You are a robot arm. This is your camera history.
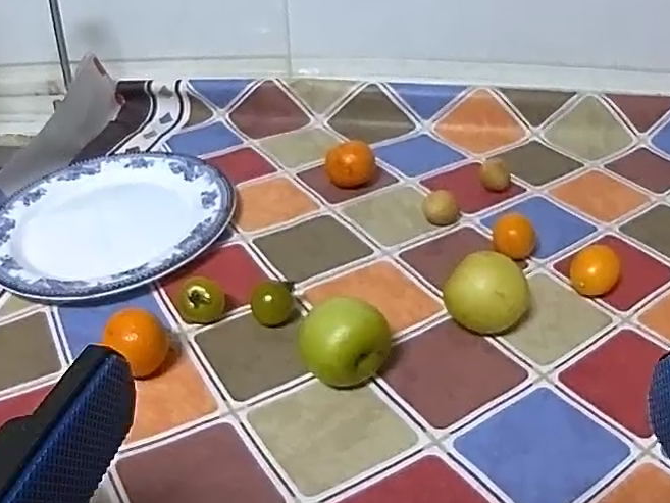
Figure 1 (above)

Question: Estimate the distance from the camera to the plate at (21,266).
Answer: 16.1in

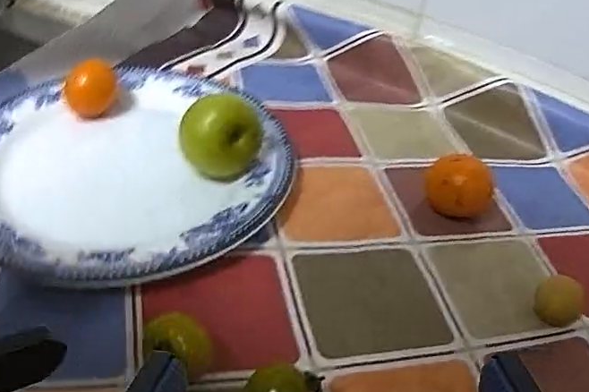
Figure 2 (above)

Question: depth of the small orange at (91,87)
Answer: 13.3in

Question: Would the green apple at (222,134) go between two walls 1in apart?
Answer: No

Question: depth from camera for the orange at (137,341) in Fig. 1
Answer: 12.7in

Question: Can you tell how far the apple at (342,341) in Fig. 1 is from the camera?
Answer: 12.5in

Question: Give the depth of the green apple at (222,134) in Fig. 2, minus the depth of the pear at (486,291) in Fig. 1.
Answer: -2.0in

